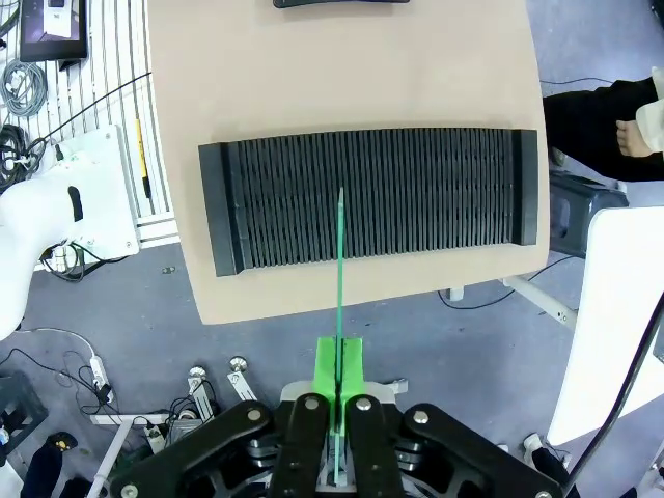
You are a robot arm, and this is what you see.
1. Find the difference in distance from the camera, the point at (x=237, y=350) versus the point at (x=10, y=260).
1232 mm
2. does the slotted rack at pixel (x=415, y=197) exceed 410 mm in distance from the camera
yes
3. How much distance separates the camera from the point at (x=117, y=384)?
1557 mm
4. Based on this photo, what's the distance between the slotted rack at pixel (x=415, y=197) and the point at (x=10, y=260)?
553 mm
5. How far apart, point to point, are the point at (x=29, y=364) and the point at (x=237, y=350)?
1261 mm
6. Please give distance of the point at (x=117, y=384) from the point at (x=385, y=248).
1662 mm
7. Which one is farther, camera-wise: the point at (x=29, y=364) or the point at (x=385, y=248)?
the point at (x=29, y=364)
